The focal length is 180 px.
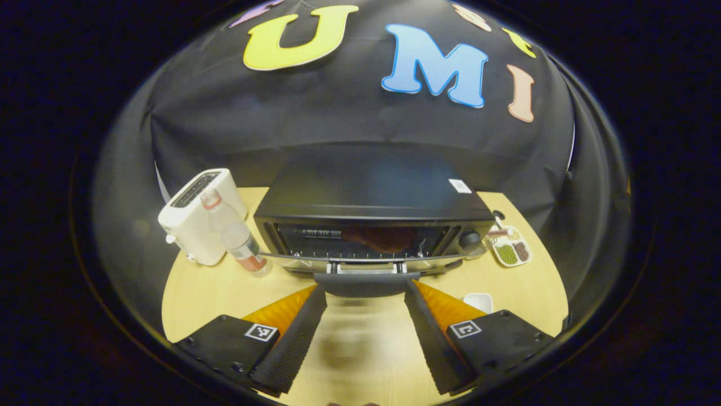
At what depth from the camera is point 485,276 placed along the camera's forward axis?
11.83 inches

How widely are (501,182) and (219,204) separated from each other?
97.6 cm

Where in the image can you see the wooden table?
(214, 287)

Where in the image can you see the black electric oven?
(372, 198)

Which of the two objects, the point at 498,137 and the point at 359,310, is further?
the point at 498,137

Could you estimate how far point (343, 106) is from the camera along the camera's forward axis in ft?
1.430

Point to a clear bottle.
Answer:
[242, 243]

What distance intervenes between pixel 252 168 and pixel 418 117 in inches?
23.50

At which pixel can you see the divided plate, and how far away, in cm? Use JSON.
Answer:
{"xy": [510, 251], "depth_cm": 33.4}

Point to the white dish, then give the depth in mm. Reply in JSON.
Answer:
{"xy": [479, 301], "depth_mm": 233}

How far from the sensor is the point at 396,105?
1.445 feet

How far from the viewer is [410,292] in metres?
0.128

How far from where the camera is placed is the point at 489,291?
26.5 cm

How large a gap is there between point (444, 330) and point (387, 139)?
1.816ft

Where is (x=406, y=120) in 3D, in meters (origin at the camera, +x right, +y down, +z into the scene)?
(0.139, -0.299, 0.475)

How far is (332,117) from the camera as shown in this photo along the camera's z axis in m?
0.457

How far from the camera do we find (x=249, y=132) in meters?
0.449

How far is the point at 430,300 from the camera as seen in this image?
0.106m

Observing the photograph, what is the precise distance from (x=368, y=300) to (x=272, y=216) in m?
0.220

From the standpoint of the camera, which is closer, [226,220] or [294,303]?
[294,303]

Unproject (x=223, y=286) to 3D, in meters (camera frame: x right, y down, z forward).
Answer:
(-0.288, 0.188, 0.257)

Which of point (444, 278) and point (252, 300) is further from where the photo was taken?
point (444, 278)

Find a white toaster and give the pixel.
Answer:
(197, 216)
